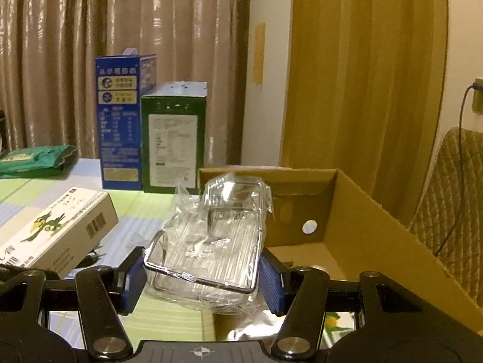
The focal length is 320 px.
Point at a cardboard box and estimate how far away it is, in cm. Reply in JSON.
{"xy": [175, 109], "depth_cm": 57.6}
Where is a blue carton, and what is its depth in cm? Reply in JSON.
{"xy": [123, 77], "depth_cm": 56.4}
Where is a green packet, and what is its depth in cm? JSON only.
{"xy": [42, 160], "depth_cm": 67.8}
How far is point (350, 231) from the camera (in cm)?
39.5
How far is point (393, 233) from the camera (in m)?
0.295
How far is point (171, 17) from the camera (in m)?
1.394
